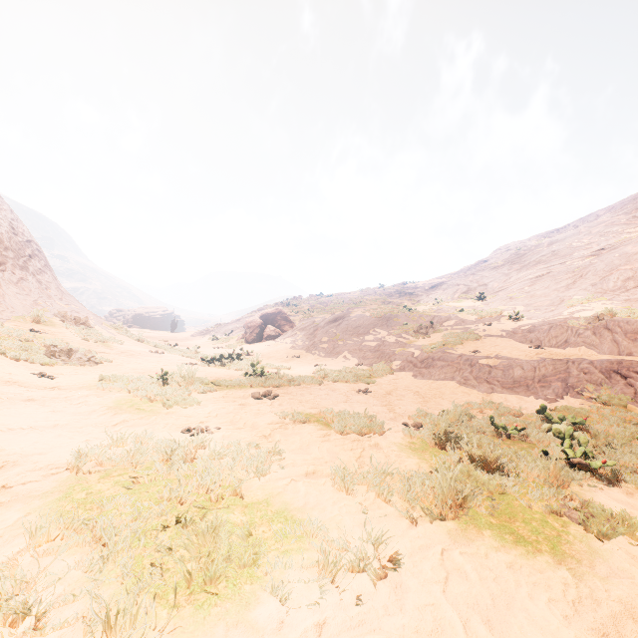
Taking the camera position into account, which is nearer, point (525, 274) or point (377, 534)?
point (377, 534)

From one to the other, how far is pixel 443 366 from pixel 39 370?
38.0 ft

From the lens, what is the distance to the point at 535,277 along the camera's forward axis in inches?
805

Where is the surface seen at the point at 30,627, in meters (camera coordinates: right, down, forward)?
(-1.17, 1.25, 1.29)

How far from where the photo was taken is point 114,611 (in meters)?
1.50

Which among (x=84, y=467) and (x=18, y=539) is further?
(x=84, y=467)

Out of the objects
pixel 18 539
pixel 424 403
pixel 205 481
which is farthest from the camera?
pixel 424 403

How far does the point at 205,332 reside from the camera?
3525 cm

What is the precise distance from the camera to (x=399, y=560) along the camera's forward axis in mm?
2055

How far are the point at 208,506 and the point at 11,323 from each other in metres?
11.4

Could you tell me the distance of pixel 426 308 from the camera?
24.3m

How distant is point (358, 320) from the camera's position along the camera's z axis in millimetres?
20391

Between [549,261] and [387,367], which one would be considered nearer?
[387,367]

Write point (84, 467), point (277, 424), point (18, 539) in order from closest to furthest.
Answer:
point (18, 539), point (84, 467), point (277, 424)

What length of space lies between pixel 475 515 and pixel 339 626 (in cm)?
171

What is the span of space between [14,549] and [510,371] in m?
11.1

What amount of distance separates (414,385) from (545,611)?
9.07 metres

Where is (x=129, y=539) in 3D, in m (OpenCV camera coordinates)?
(-1.13, 1.32, 1.91)

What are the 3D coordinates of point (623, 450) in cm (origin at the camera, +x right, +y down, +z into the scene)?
(499, 215, 523)

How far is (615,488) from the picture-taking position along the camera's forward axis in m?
3.75

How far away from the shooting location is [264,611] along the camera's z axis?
61.7 inches

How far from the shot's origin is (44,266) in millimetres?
14523

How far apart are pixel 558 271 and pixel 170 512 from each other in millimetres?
22708
